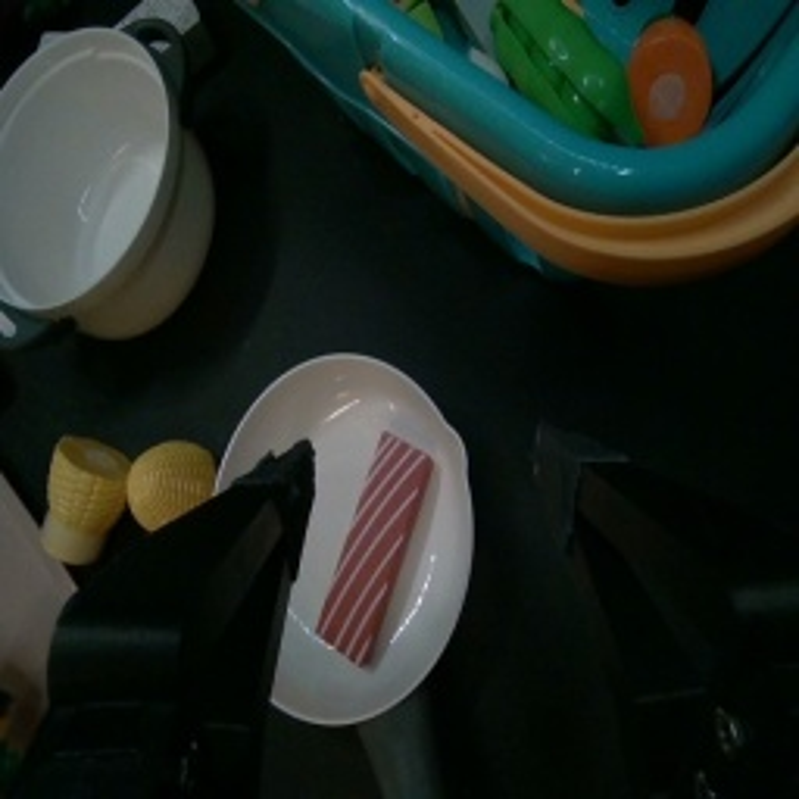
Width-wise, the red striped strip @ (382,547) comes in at two centimetres.
